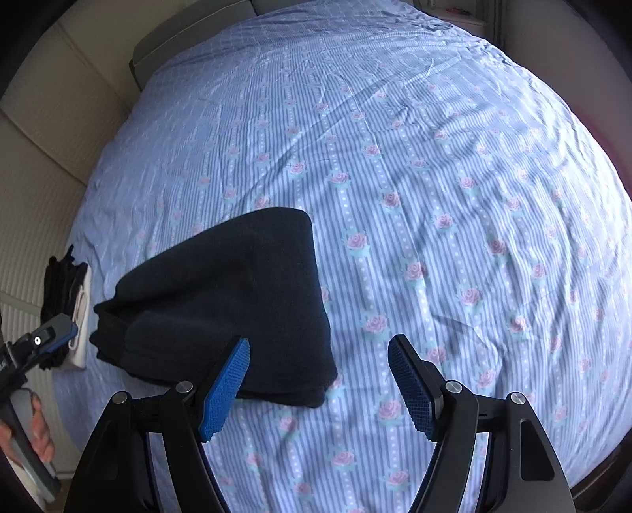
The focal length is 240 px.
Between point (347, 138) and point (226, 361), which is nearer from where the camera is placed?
point (226, 361)

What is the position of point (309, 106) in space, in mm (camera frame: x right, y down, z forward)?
(-17, -283, 349)

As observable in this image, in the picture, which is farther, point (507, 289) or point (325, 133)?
point (325, 133)

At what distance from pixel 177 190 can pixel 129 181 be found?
25.7 cm

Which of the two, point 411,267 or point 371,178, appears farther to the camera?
point 371,178

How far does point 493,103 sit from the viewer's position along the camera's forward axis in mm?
274

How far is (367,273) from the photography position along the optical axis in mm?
243

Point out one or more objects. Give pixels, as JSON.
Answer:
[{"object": "headboard", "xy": [189, 35]}, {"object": "pants", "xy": [224, 299]}]

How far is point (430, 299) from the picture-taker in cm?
22.1

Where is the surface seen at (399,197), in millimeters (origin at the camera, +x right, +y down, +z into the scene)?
(92, -84, 260)

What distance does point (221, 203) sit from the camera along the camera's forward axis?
0.318m

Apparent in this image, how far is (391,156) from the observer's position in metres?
0.280

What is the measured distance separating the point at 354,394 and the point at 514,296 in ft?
0.646

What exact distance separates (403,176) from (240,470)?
406 millimetres

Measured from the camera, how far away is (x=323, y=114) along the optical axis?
1.103 ft

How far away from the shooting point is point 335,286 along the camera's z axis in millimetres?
248

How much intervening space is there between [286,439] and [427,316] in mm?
191

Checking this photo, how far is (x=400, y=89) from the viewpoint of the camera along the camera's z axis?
0.324 meters
